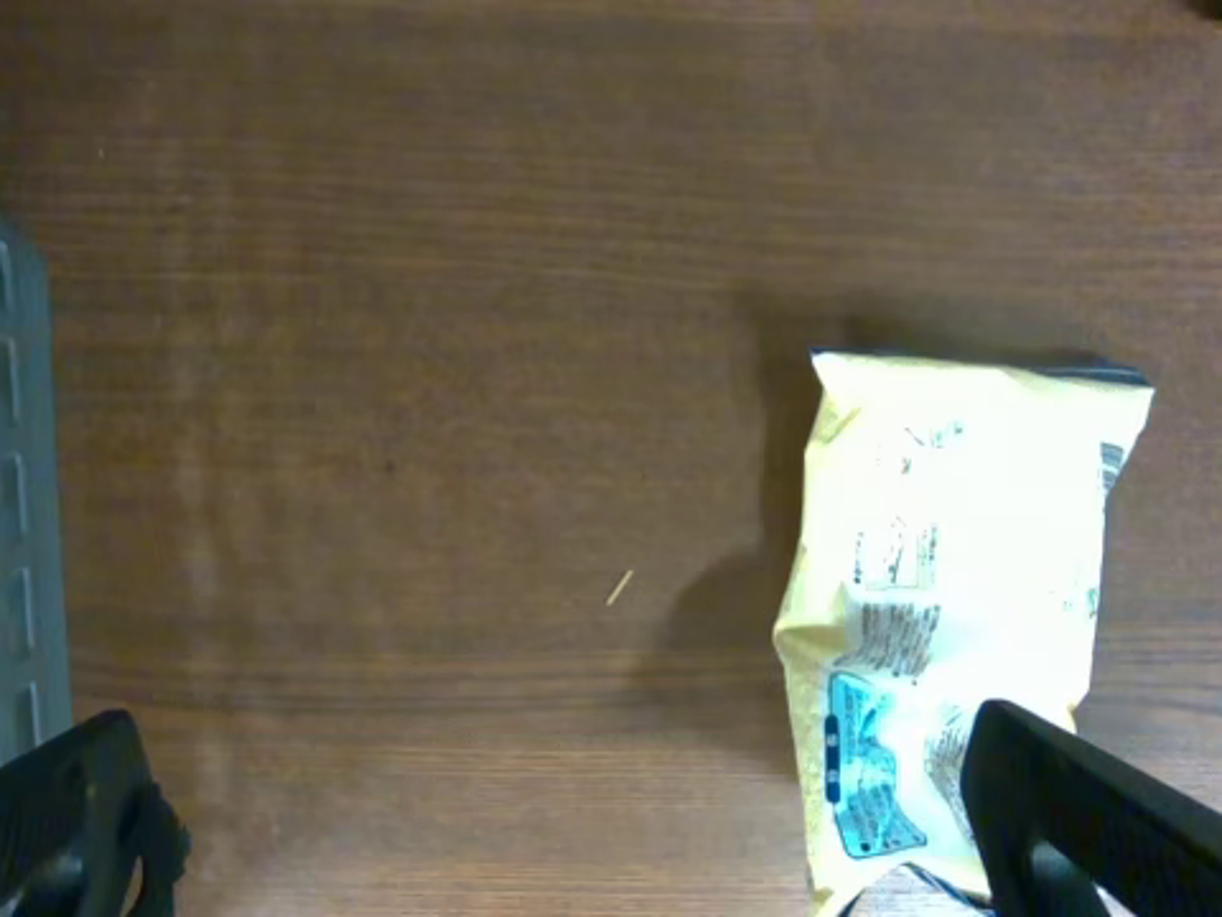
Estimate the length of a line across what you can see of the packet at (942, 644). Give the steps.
True span ≈ 16.8 cm
Edge pixels: (910, 861), (985, 368)
Span in the image = sqrt((985 - 910)^2 + (861 - 368)^2) = 499 px
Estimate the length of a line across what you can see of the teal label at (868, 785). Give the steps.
True span ≈ 5.8 cm
Edge pixels: (842, 676), (885, 855)
Span in the image = sqrt((885 - 842)^2 + (855 - 676)^2) = 184 px
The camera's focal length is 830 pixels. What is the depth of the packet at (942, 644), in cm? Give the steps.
Depth = focal length * true span / span in the image = 830 * 16.8 / 499 = 27.9 cm
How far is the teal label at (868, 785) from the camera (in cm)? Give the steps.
Depth = focal length * true span / span in the image = 830 * 5.8 / 184 = 26.2 cm
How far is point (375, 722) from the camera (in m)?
0.315
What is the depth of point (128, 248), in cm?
31.4
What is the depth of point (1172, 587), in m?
0.324
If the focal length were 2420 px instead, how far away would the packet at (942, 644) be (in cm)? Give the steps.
Depth = focal length * true span / span in the image = 2420 * 16.8 / 499 = 81.5 cm
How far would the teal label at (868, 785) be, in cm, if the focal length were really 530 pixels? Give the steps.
Depth = focal length * true span / span in the image = 530 * 5.8 / 184 = 16.7 cm
